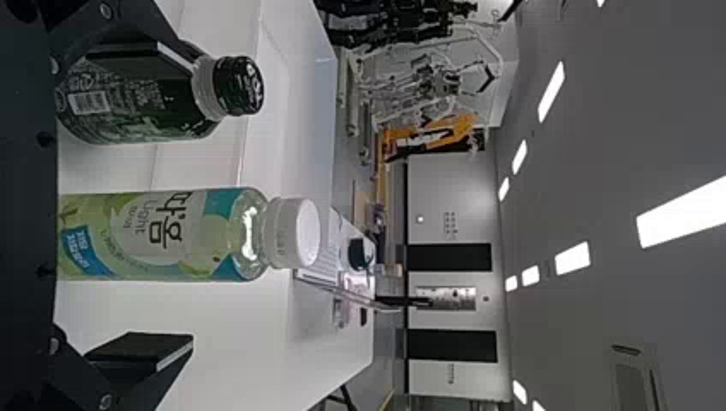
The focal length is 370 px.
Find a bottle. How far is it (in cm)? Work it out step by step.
Position in the image: (202, 235)
Edge pixels: (189, 190), (189, 279)
Size in the image = 279 - 190 = 89 px
Physical size ≈ 5.0 cm
Depth = focal length × physical size / size in the image = 370 × 5.0 / 89 = 20.8 cm
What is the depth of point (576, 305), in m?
4.27
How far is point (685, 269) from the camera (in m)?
2.50
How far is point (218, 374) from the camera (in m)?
0.42
